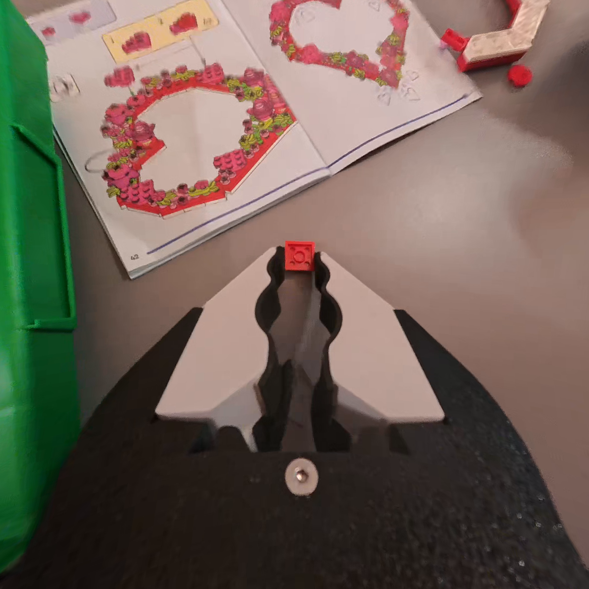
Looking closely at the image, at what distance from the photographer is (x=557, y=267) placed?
16.9 cm

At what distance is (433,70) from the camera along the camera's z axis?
0.597 ft

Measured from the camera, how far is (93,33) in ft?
0.535

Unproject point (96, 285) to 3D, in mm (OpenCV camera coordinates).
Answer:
(-102, -5, 146)

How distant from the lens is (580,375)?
0.526 ft

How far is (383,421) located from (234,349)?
43mm

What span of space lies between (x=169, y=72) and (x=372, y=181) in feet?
0.455

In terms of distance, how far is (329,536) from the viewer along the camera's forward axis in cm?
4.5

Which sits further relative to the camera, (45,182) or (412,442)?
(45,182)

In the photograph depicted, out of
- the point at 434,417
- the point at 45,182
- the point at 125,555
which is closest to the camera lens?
the point at 125,555

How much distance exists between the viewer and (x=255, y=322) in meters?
0.090

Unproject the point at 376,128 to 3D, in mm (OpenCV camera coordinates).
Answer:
(51, -103, 168)

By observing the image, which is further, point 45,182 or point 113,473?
point 45,182

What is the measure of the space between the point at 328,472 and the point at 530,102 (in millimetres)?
265

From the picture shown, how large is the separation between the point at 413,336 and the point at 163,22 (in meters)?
0.231

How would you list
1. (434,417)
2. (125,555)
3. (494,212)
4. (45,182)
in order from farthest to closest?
1. (494,212)
2. (45,182)
3. (434,417)
4. (125,555)

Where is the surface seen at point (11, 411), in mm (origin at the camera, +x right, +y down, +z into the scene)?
(-88, 36, 90)

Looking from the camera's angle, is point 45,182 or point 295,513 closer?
point 295,513

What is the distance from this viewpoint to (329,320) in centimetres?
10.4

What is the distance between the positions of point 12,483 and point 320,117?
209 millimetres

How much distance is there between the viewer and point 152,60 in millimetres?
164

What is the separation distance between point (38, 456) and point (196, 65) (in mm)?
206

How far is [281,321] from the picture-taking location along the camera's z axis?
15.2cm
